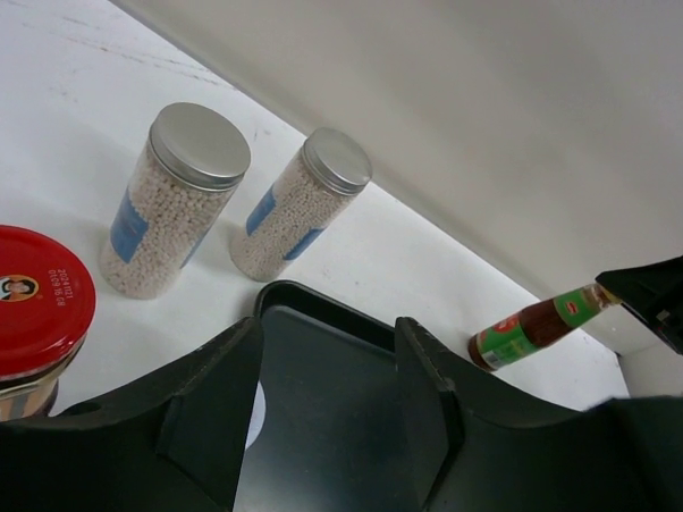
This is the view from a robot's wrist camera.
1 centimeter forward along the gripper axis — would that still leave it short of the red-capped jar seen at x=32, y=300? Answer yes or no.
Yes

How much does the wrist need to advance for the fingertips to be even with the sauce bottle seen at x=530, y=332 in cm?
Something like 19.8 centimeters.

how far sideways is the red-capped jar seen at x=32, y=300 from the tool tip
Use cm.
Just about 11.8 centimeters left.

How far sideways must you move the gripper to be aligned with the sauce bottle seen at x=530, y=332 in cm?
Probably 22.6 centimeters right.

